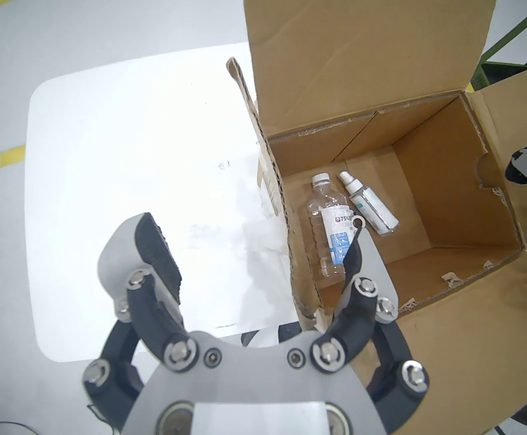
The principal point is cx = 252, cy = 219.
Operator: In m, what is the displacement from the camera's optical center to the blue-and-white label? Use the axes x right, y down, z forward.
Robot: (0.119, 0.006, 0.317)
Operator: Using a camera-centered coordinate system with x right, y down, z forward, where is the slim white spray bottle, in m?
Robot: (0.201, -0.025, 0.347)
